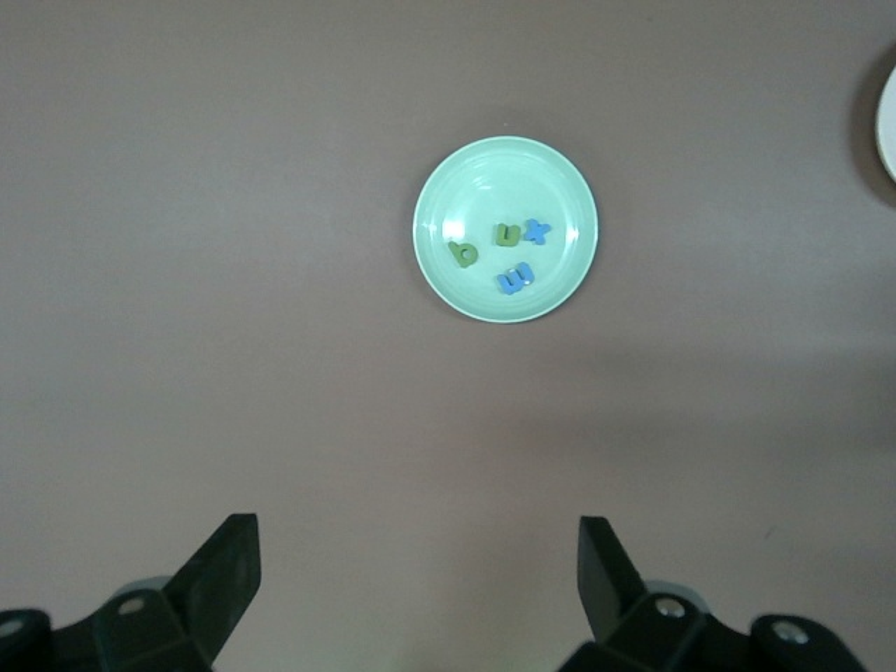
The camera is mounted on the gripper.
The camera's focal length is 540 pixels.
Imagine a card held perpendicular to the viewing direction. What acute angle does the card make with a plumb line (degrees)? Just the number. 83
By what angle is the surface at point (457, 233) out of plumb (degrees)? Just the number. 85
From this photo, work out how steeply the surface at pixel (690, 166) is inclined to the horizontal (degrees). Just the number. 0
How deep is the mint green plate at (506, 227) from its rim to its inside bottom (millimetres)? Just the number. 20
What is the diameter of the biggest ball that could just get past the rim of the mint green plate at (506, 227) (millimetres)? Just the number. 187
